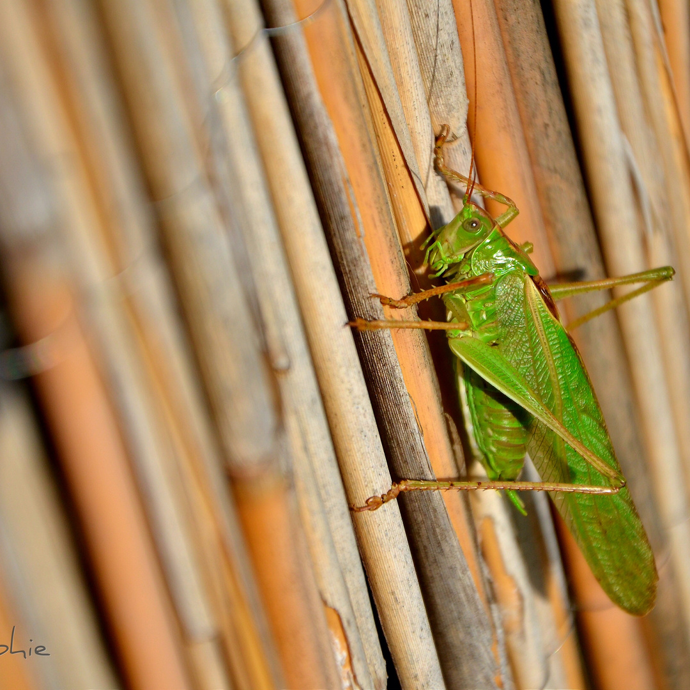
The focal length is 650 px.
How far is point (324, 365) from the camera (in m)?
0.053
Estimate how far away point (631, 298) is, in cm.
7.2
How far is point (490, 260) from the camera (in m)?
0.067
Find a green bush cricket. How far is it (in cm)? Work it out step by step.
Pixel: (529, 388)
Edge pixels: (437, 138), (634, 613)
Size in pixels = √((634 - 437)² + (613 - 138)²) = 514 px
Real size ≈ 5.4 cm
Distance from the camera = focal length × real size / size in pixels = 650 × 5.4 / 514 = 6.8 cm
